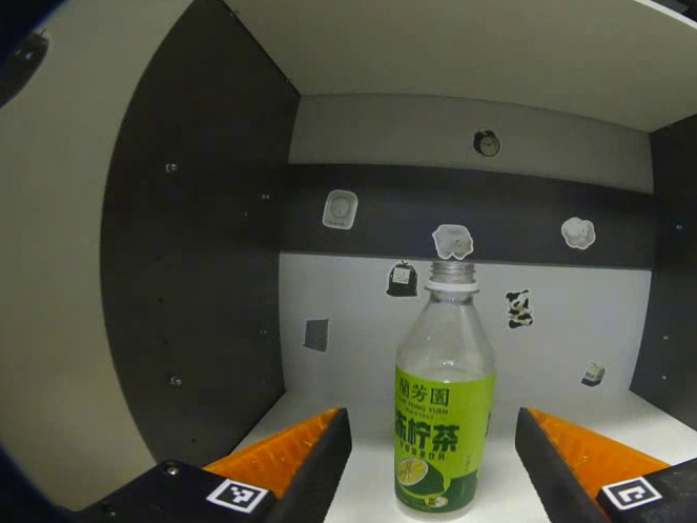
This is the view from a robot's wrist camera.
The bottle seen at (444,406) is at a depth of 16 cm.
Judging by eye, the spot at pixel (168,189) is 19 cm from the camera.
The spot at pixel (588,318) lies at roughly 32 cm from the camera.
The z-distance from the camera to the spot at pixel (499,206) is 35 cm.
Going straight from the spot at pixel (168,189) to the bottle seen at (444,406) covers 22 cm.
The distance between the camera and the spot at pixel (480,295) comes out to 35 cm.
